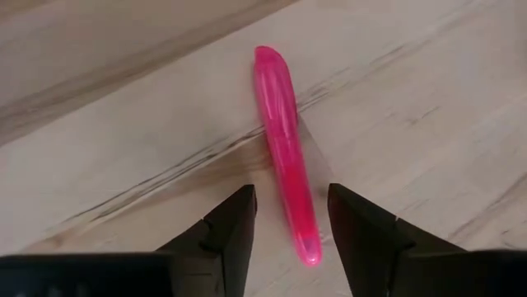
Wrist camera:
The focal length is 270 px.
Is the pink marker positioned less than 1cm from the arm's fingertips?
no
